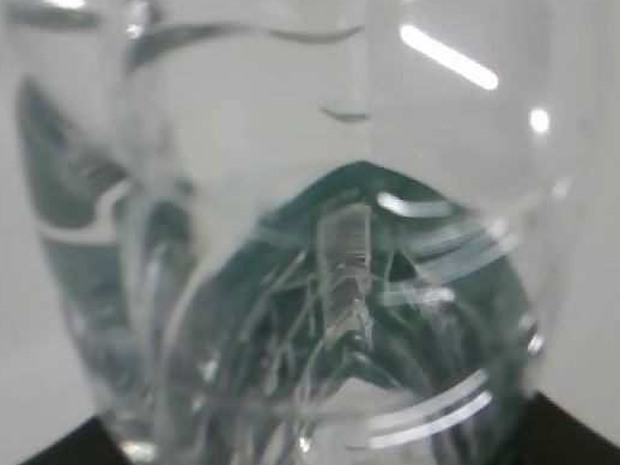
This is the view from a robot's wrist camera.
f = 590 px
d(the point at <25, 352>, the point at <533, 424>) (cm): 24
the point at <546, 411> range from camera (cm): 8
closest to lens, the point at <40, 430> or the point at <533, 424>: point at <533, 424>
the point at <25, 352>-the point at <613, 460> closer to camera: point at <613, 460>
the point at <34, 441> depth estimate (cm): 28
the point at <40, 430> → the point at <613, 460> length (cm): 27
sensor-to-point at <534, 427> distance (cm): 8
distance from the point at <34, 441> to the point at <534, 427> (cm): 26
